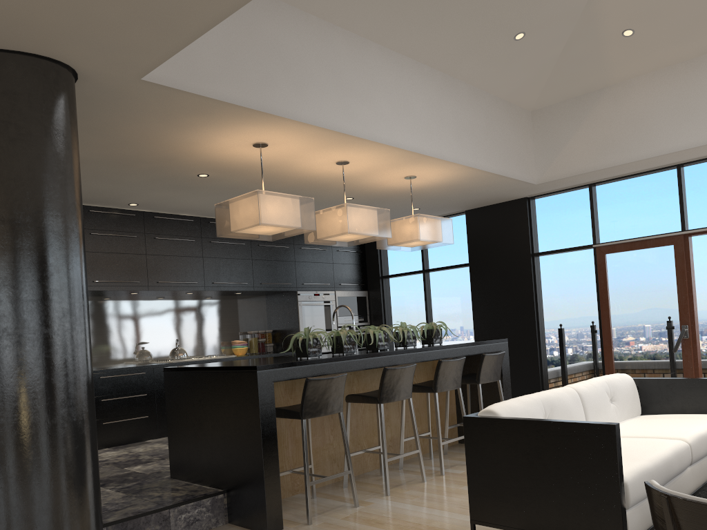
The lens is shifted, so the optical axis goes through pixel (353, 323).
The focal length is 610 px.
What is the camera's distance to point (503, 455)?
311 centimetres

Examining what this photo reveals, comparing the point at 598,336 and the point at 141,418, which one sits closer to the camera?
the point at 141,418

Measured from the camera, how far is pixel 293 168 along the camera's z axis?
17.8 feet

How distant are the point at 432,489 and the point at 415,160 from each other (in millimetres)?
2848

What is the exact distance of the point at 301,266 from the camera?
27.3ft

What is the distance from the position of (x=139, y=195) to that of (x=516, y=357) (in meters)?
4.74

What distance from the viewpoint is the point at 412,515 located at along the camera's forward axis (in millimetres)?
4044

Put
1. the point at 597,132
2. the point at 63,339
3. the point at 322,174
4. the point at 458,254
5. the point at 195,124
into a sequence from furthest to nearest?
the point at 458,254, the point at 597,132, the point at 322,174, the point at 195,124, the point at 63,339

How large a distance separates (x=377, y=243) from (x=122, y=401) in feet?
10.3

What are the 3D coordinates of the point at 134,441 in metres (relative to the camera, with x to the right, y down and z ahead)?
(-2.33, 1.26, 6.49)

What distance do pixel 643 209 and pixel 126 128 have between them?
527 cm

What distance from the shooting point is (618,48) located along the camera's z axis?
5651 millimetres

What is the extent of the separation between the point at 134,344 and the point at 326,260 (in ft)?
9.43

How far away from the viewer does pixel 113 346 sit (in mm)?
7079

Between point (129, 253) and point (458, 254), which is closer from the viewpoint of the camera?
point (129, 253)

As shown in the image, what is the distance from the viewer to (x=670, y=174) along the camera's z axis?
6.38 m

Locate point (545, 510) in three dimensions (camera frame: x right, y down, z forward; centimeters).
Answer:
(93, 91, 296)

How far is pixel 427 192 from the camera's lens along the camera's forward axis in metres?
6.78

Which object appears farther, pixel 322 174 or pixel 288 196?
pixel 322 174

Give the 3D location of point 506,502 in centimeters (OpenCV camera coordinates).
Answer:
(78, 91, 311)

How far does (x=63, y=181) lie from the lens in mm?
3128

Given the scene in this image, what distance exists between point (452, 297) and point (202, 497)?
5.15 metres

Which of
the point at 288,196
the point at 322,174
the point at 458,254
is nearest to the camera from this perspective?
the point at 288,196
